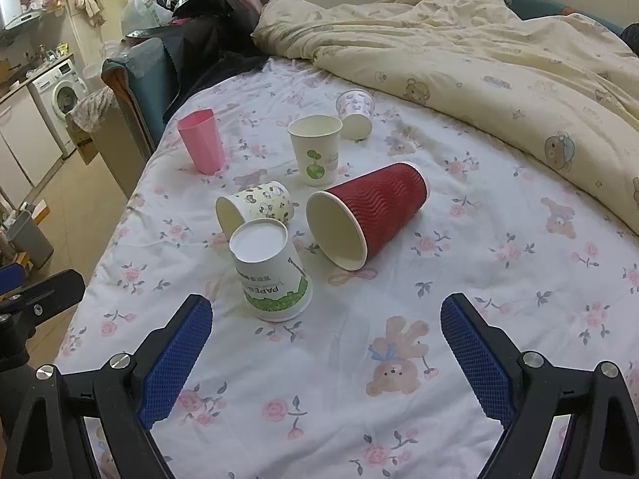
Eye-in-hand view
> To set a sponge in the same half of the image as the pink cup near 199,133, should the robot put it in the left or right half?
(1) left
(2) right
(1)
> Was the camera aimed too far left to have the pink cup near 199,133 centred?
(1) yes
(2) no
(2)
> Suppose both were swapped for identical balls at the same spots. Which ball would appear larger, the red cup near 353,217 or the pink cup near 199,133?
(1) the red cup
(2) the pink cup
(1)
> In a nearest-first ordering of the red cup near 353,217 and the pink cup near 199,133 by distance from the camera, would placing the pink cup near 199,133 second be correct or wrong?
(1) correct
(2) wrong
(1)
